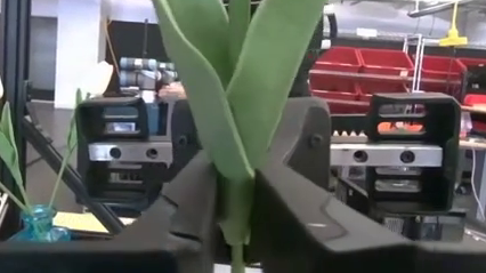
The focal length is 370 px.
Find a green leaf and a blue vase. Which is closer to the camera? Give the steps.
Green leaf: pixel (285, 18), depth ≈ 8.5 cm
Blue vase: pixel (40, 231), depth ≈ 48.7 cm
Comparison: 8.5 < 48.7
Answer: green leaf
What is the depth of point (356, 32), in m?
4.071
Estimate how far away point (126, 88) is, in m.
2.693
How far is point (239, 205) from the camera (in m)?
0.096
